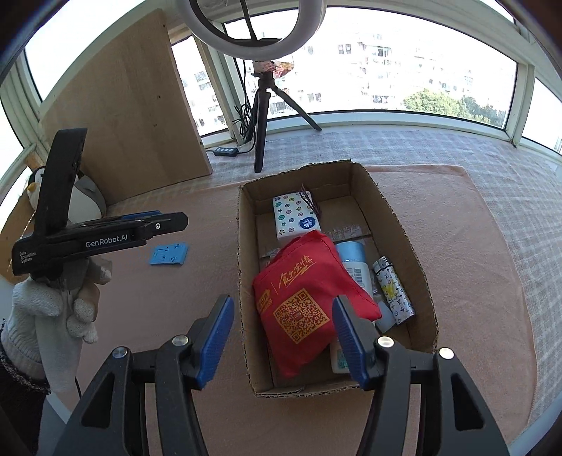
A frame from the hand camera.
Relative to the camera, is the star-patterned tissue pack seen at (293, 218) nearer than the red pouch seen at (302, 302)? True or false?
false
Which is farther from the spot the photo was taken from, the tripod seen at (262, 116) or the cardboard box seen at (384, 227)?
the tripod
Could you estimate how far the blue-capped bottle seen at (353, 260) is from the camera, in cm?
22.5 cm
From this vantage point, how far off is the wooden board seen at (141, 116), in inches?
12.9 in
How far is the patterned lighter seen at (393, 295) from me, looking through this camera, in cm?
20.2 cm
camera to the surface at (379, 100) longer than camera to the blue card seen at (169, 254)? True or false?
true
